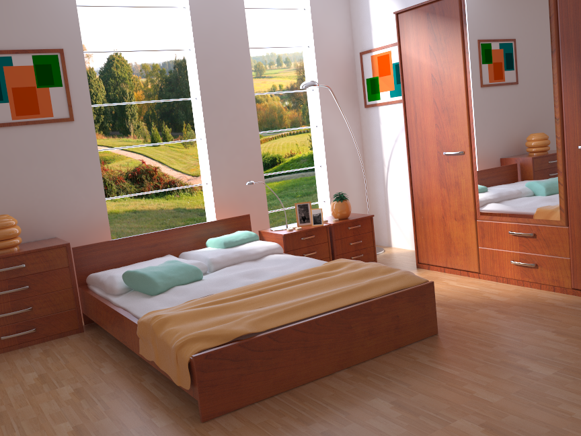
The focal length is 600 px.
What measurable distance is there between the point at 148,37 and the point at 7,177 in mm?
3139

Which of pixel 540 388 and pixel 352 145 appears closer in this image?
pixel 540 388

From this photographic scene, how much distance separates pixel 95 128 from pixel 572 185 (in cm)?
480

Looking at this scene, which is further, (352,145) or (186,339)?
(352,145)

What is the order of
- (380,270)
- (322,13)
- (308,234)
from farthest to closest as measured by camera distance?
(322,13) > (308,234) > (380,270)

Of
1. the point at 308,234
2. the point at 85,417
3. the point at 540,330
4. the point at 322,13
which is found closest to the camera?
the point at 85,417

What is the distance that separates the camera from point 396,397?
2589 millimetres

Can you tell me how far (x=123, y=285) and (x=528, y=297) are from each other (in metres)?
2.52

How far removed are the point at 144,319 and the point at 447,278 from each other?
2.33m

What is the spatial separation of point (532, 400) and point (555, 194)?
1.65 metres

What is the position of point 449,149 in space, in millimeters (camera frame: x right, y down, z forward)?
(1141, -496, 4316)

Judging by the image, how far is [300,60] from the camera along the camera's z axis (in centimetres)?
727

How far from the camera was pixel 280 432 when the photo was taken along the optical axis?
239 centimetres

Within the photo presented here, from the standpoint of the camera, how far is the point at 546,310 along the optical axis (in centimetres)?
349

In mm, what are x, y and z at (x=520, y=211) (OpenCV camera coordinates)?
(1488, -42, 3915)

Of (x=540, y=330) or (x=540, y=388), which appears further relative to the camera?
(x=540, y=330)

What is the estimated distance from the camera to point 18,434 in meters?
2.61

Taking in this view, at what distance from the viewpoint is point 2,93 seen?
402 cm

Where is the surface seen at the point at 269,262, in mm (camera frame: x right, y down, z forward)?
(-144, 307, 4158)

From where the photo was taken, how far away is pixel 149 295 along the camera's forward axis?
357 cm

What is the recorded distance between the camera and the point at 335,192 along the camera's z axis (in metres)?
5.65

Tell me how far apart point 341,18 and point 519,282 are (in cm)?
296

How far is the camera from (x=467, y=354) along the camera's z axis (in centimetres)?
297
